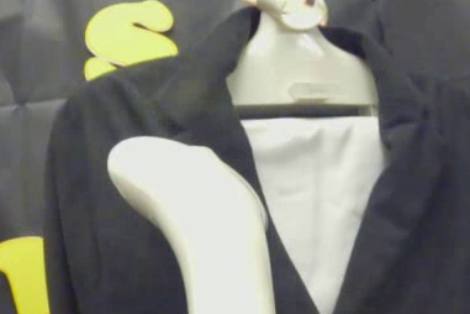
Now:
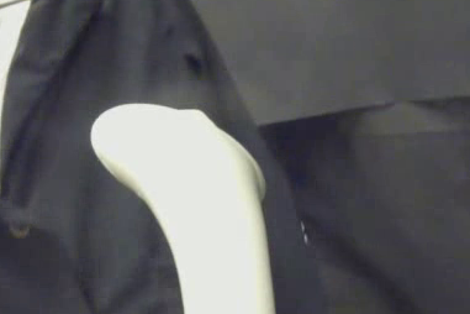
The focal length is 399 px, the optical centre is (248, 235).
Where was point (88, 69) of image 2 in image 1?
[437, 231]
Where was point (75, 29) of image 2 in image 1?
[432, 177]
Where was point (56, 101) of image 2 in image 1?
[410, 261]
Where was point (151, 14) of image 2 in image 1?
out of view
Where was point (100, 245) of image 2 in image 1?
out of view
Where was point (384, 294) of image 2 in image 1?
out of view
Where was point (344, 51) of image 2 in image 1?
out of view
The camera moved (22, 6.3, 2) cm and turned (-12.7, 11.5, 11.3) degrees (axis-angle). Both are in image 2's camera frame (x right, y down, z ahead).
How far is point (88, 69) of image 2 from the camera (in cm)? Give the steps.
In image 1: (437, 231)
Lens distortion: too large to triangulate
Depth by eye: about 29.6 cm
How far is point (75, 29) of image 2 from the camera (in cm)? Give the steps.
In image 1: (432, 177)
Lens distortion: too large to triangulate
Depth by eye: about 27.7 cm
